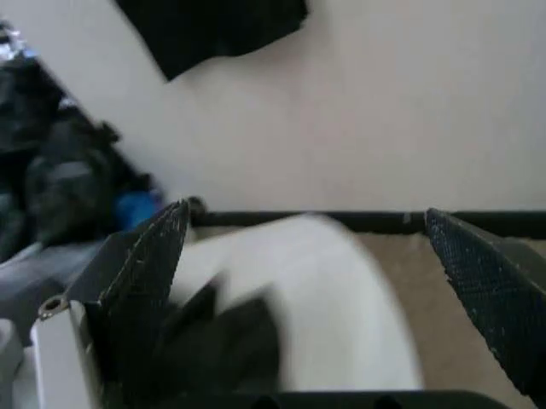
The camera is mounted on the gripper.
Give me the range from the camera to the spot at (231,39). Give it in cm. Roughly 41.7 cm
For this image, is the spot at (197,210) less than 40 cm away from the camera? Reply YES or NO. NO
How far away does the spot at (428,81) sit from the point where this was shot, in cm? Roughly 37.7 cm
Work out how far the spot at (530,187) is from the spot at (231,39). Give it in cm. Roughly 49.3 cm
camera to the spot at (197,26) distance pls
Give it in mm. Roughly 426 mm
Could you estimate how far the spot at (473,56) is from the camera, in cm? Roughly 33.8 cm
